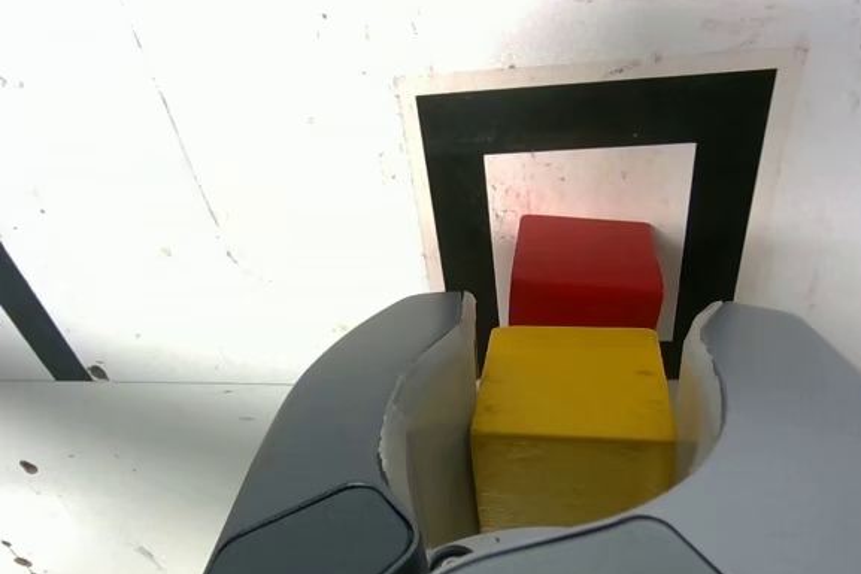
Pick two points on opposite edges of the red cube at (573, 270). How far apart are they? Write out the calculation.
Real size ≈ 4.0 cm
Edge pixels: (513, 269), (662, 273)
Apparent size = √((662 − 513)² + (273 − 269)²) = 149 px
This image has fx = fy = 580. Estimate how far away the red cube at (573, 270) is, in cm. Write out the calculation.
Depth = focal length × real size / apparent size = 580 × 4.0 / 149 = 15.6 cm
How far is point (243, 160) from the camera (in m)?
0.19
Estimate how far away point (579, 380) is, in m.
0.12
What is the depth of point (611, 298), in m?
0.15
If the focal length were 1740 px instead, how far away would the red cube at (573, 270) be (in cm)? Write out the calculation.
Depth = focal length × real size / apparent size = 1740 × 4.0 / 149 = 46.7 cm
